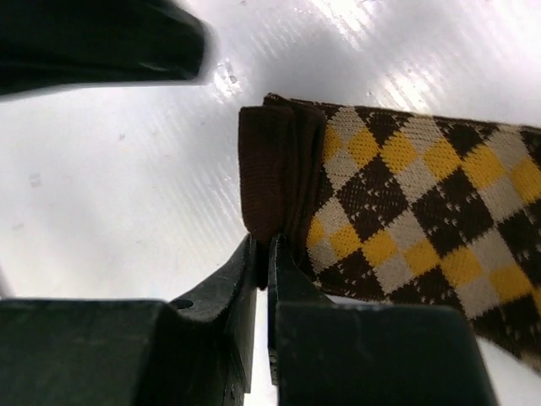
How far back from the lens is the diamond-check sock at <406, 186> in m? No need to be exact. Digits only. -> 0.12
How far back from the lens is the surface at <117, 167> in m? No need to be exact. Digits only. -> 0.19
How far back from the lens is the surface at <41, 270> in m? No need to be exact. Digits only. -> 0.23
How far back from the lens is the surface at <62, 204> in m? No need to be exact. Digits only. -> 0.22
How far back from the lens is the surface at <465, 71> in m? No need to be exact. Digits only. -> 0.12
How far back from the lens is the surface at <379, 247> in m? No need to be exact. Digits only. -> 0.13
Is distance camera to the surface at <523, 158> smaller than 0.3 metres? Yes or no? -> Yes.
